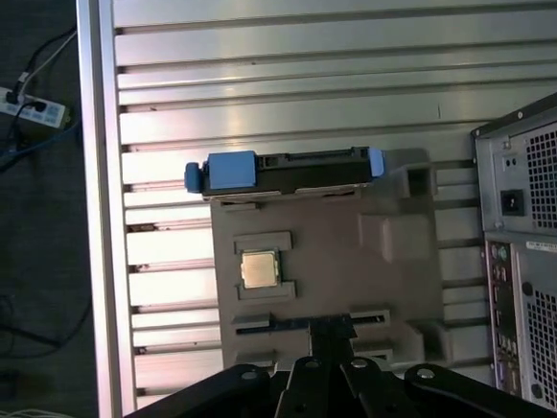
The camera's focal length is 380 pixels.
the small silver chip is the destination; in depth from the camera, the power strip goes closer
Considering only the image's vertical axis, the way the power strip lies from the small silver chip is up.
To reach the power strip, the small silver chip would have to move horizontally in the image, toward the left.
